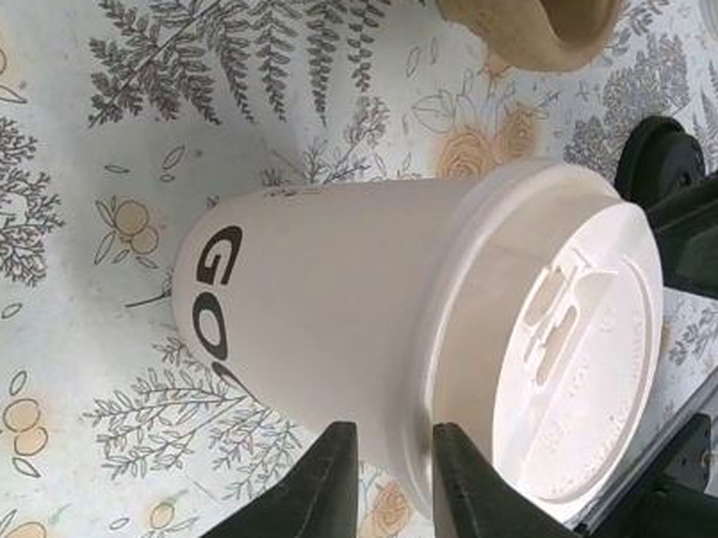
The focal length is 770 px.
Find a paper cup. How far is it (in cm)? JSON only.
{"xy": [407, 305], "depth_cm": 15.4}
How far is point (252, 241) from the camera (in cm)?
20.5
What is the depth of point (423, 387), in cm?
15.0
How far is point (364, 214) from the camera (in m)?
0.18
